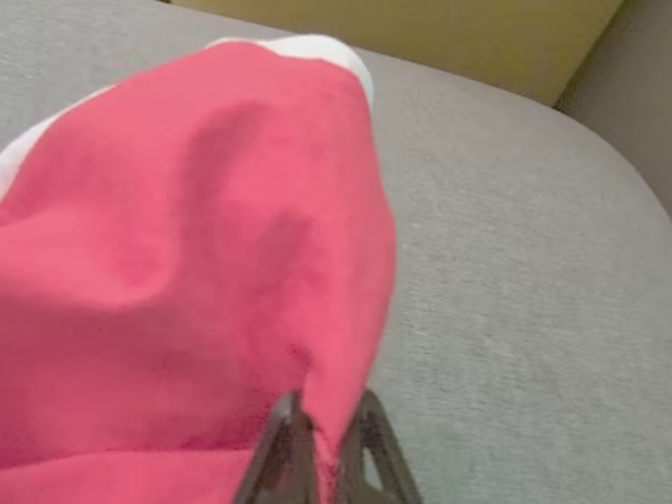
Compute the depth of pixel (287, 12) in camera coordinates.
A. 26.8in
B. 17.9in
B.
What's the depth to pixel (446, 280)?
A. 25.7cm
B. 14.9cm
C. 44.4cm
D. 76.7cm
A.
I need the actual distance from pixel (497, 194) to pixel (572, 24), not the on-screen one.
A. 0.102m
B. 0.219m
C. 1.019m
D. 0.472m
B.
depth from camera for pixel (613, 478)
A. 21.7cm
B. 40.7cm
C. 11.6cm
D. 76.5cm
A.
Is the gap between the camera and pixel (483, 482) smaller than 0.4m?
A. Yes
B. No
A.
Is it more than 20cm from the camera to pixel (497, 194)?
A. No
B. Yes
B.
